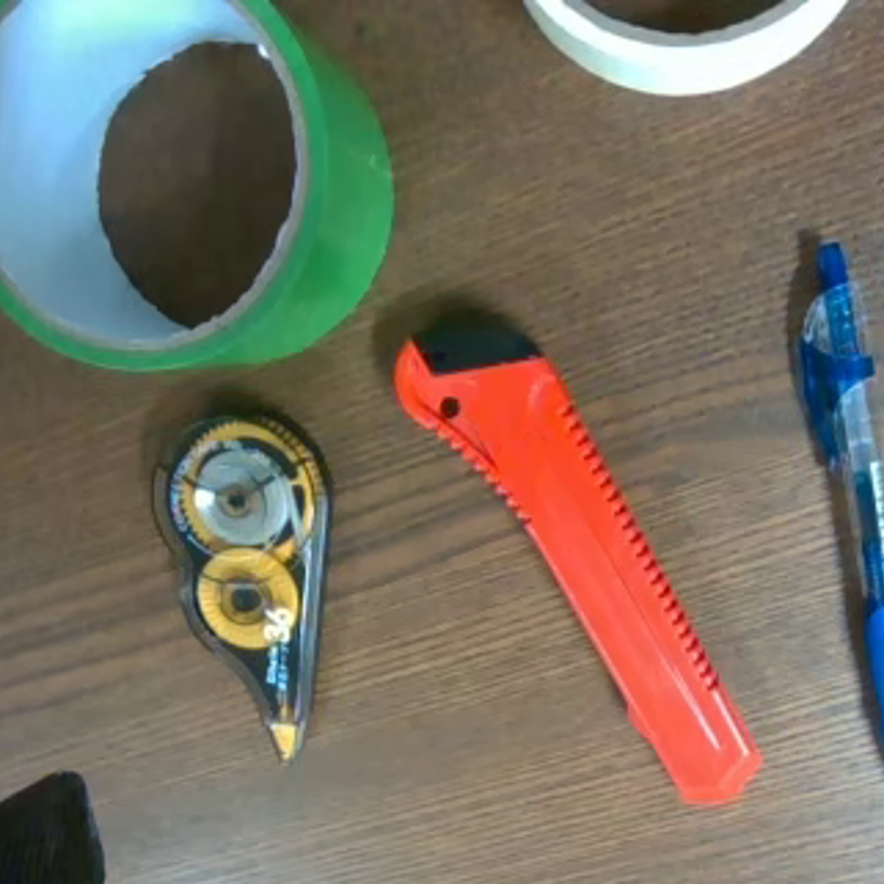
For someone standing behind the camera and facing the same way, is the red box cutter to their left or right of the green roll near <48, 59>? Format: JSON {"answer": "right"}
If a push sent the red box cutter sliding away from the white tape roll near <667, 64>, which direction would it head from the camera's viewpoint, left or right? Format: JSON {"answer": "left"}
If each half of the frame held a separate inventory, which half's inventory, left or right, would contain the white tape roll near <667, 64>? Format: JSON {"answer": "right"}
